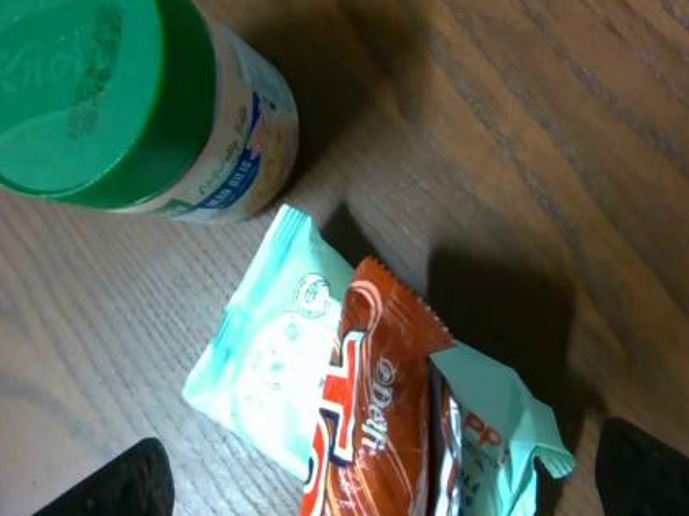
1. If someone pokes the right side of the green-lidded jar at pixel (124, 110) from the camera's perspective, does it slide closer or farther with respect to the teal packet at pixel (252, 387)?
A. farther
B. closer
A. farther
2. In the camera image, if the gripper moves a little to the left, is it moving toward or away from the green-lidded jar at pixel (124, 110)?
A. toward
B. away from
A. toward
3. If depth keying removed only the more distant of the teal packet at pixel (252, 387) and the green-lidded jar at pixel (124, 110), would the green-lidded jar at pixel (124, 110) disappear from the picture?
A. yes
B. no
B. no
